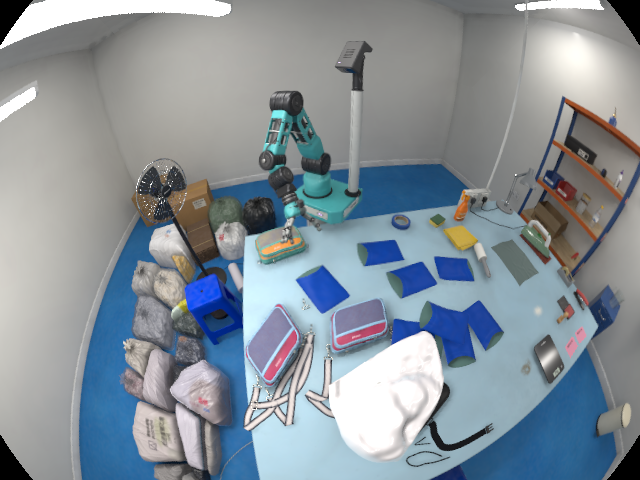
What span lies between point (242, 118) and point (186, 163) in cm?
102.2

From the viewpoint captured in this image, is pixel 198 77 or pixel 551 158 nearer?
pixel 551 158

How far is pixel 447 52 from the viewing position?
206.2cm

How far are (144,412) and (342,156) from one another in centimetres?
358.2

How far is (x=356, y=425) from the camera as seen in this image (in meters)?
0.476

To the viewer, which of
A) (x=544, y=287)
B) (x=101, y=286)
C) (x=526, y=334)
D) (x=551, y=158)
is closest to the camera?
(x=526, y=334)

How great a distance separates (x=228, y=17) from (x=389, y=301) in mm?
3089

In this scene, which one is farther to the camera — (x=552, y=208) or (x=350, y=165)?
(x=552, y=208)

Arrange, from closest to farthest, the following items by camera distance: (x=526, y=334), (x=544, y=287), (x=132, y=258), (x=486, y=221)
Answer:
(x=526, y=334) < (x=544, y=287) < (x=486, y=221) < (x=132, y=258)

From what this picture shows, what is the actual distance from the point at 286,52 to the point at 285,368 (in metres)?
2.920

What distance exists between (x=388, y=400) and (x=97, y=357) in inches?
99.19

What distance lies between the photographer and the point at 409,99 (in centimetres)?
259.6

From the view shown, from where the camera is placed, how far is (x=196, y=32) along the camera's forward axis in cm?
149.6

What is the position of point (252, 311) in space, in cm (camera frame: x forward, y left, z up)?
(88.3, 28.2, -29.9)

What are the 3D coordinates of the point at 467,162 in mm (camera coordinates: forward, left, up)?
(2809, -2264, 1190)

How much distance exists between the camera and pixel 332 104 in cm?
253.8

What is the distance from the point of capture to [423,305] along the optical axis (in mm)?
870

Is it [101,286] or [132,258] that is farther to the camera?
[132,258]

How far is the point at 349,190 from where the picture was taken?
1.148 m

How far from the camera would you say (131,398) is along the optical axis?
1.022 meters

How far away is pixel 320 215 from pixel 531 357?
1.271 m

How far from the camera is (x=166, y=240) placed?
1.811 metres

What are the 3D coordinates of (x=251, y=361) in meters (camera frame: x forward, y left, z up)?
(0.681, 0.238, -0.422)
